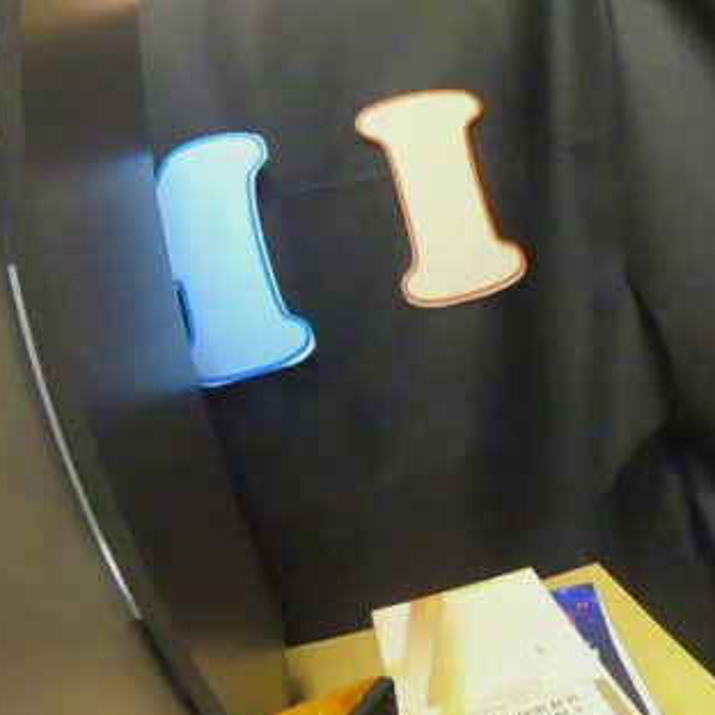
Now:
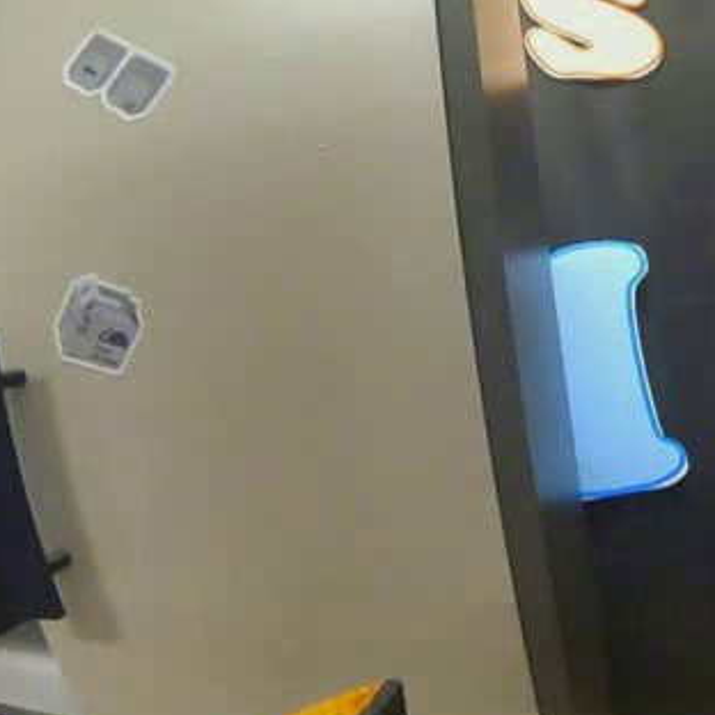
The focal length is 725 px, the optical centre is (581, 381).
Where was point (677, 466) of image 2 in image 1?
[304, 343]
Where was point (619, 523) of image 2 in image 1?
[246, 406]
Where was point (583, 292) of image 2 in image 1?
[198, 185]
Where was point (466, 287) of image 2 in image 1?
[3, 149]
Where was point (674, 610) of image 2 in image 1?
[329, 490]
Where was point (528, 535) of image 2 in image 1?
[63, 362]
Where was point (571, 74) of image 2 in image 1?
out of view
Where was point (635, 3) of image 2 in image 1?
out of view
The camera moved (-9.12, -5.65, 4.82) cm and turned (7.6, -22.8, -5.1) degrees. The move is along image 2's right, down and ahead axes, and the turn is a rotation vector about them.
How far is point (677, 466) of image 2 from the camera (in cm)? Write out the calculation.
Same point in image 1: (304, 343)
Lens distortion: too large to triangulate
Depth ≈ 77.6 cm
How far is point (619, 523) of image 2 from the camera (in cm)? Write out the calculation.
Same point in image 1: (246, 406)
Lens distortion: too large to triangulate
Depth ≈ 80.3 cm
